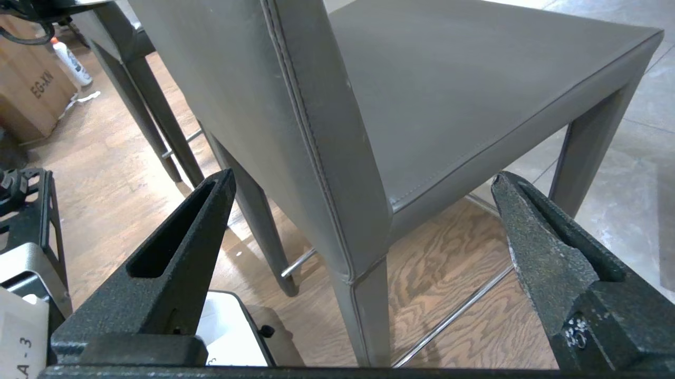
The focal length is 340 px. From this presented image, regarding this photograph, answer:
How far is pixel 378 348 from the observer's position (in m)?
0.375

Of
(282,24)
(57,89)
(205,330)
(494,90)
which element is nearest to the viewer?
(282,24)

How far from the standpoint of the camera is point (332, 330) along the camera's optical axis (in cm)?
74.4

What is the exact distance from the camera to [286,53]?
13.1 cm

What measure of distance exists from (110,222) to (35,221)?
75.6 centimetres

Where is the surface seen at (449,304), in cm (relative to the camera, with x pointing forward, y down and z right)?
(73.3, 23.8, 23.4)

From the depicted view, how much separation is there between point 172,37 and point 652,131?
4.119 feet

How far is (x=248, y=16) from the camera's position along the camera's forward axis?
12.2 centimetres

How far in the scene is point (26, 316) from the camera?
343mm

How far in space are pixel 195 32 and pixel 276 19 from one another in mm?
89

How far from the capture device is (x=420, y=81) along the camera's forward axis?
1.089 feet

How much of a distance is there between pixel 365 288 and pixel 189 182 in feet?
3.607

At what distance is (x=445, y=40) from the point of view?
0.378m

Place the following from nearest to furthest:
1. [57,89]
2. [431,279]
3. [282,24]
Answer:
[282,24], [431,279], [57,89]

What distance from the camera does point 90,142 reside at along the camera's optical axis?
1.541 metres

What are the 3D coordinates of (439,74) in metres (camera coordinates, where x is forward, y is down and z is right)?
(0.334, -0.120, 0.097)

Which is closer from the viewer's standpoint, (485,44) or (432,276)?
(485,44)

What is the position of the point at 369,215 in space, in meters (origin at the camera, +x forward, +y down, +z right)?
(0.219, 0.013, 0.019)

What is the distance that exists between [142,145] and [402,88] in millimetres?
1438

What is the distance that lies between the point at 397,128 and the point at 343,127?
0.135 meters

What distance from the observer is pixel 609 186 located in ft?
2.847

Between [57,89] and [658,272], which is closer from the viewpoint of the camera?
[658,272]

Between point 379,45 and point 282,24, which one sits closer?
point 282,24
